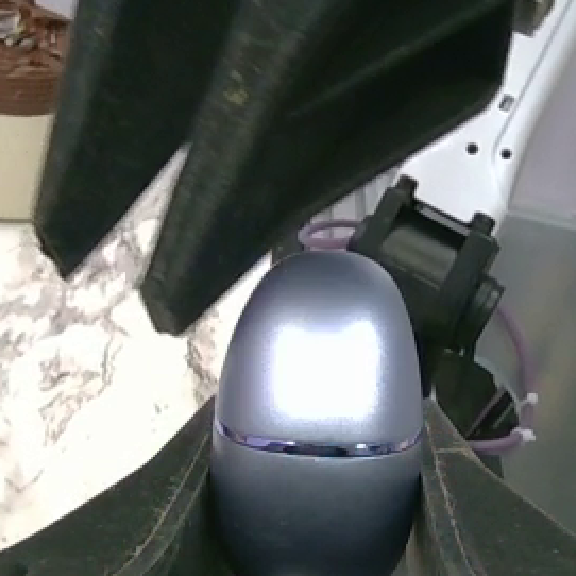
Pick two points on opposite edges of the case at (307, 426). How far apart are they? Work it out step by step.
True span ~ 2.9 cm
Edge pixels: (212, 420), (422, 435)
Span in pixels = sqrt((422 - 212)**2 + (435 - 420)**2) = 211 px
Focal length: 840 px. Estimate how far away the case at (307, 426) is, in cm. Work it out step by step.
Depth = focal length * true span / span in pixels = 840 * 2.9 / 211 = 11.5 cm
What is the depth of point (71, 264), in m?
0.142
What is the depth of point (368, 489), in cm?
10.1
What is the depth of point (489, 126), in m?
0.444
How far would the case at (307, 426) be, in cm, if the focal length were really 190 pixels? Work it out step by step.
Depth = focal length * true span / span in pixels = 190 * 2.9 / 211 = 2.6 cm
